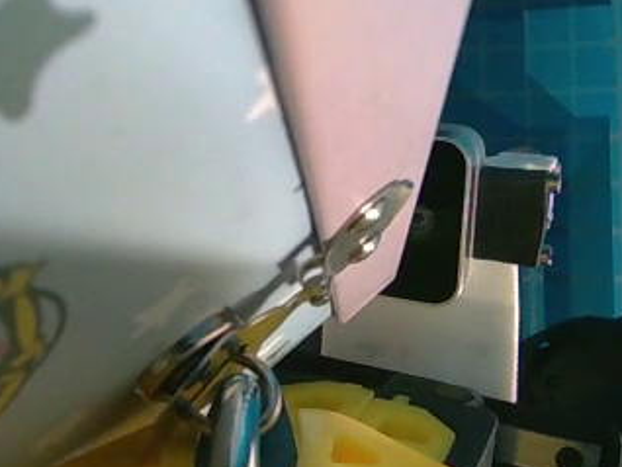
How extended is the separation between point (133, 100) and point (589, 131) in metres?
0.63

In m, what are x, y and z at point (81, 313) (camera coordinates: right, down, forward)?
(-0.017, 0.006, 0.057)

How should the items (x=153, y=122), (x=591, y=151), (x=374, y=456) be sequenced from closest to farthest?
1. (x=153, y=122)
2. (x=374, y=456)
3. (x=591, y=151)

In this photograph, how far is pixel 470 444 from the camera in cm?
15.3

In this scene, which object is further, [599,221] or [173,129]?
[599,221]

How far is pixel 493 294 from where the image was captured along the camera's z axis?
0.19 m

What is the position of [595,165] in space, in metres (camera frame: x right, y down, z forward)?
(0.225, -0.056, 0.626)

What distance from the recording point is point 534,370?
0.829 feet

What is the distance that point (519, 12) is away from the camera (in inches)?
24.73

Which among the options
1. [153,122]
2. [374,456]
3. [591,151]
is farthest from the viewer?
[591,151]

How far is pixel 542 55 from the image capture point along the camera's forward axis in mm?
627

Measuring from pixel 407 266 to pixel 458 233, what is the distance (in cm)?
1.5

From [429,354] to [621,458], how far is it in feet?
0.15

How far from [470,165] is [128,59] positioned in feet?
0.48

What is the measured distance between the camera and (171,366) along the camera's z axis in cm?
7.5

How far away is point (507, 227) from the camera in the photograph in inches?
7.38

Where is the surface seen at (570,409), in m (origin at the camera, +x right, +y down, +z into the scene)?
(0.079, 0.054, 0.246)

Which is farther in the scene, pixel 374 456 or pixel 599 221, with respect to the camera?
pixel 599 221

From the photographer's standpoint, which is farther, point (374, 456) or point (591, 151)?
point (591, 151)

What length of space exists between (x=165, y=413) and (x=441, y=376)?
12.0cm

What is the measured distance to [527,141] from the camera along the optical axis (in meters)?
0.63

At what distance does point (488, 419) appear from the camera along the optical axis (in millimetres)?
163

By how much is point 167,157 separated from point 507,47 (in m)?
0.62
